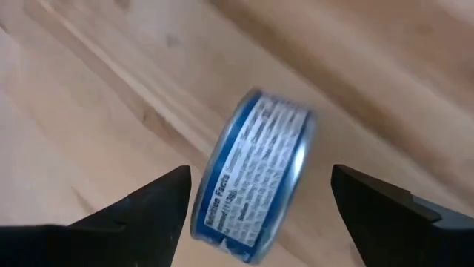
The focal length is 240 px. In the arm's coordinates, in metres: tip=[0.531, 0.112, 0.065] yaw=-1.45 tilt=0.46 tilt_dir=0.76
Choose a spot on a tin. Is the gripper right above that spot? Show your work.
Tin: pixel (255, 174)
Going straight down, the gripper lands at: (265, 174)
Gap right in the image: about -0.001 m
Gap up in the image: about 0.003 m
Image right, in the arm's axes = (cos(yaw), sin(yaw)) = (cos(-1.45), sin(-1.45)) = (0.121, -0.993)
Image up, in the arm's axes = (-sin(yaw), cos(yaw)) = (0.993, 0.121)
Move = gap right * image right + gap up * image up = -0.001 * (0.121, -0.993) + 0.003 * (0.993, 0.121) = (0.003, 0.001) m
New position = tip + move = (0.531, 0.112) + (0.003, 0.001) = (0.534, 0.113) m
Length of the move = sqrt(0.003^2 + 0.001^2) = 0.003 m
Lined up (within 0.02 m)? 0.003 < 0.02, so yes
